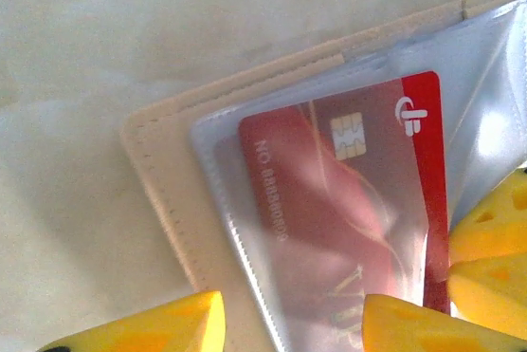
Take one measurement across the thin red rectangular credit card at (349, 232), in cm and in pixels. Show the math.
Actual size ≈ 5.4 cm
Endpoints: (267, 252), (445, 210)
Apparent size = √((445 − 267)² + (252 − 210)²) = 183 px
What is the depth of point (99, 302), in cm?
9.5
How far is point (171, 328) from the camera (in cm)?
7.2
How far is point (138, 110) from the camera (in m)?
0.09
